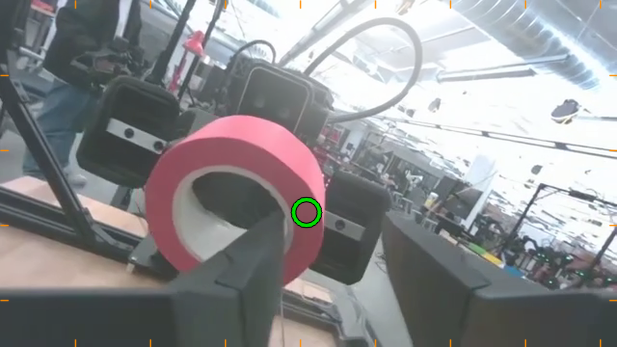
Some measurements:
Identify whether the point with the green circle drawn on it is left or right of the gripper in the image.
Left

